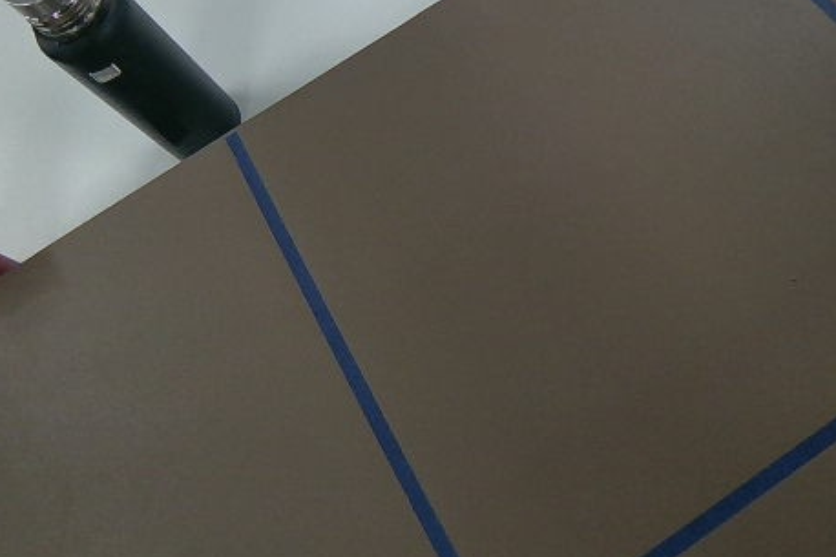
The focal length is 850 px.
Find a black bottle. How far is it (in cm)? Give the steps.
Pixel: (90, 26)
Endpoints: (84, 85), (151, 18)
Size in pixels = √((151 − 84)² + (85 − 18)²) = 95 px
Actual size ≈ 6.8 cm
Depth = focal length × actual size / size in pixels = 850 × 6.8 / 95 = 60.8 cm
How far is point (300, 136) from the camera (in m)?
0.623
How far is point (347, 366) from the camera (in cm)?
54.4
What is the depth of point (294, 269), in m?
0.579
